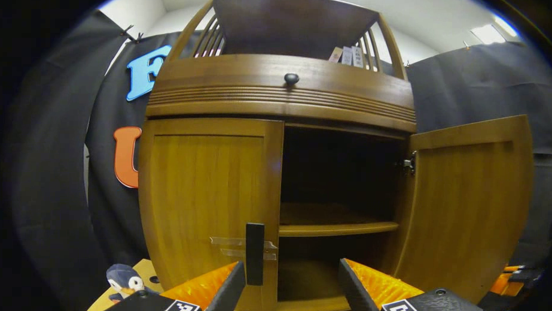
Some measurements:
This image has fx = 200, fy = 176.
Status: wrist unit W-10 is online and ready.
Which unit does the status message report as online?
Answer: The status message reports that unit W-10 is online.
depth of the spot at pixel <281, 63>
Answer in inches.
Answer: roughly 12.5 inches
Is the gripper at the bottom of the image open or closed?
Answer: The gripper is open.
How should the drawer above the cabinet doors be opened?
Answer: Pull its knob gently straight outward.
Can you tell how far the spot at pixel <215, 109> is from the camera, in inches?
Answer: roughly 12.1 inches
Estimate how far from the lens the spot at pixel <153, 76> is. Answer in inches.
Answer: roughly 27.0 inches
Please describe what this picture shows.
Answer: The picture shows a wooden cabinet with a drawer above two doors, the right one standing open to reveal shelves, with dark sheeting and large colored letters behind it and a gripper in the foreground.
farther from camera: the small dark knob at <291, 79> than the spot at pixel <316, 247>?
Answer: no
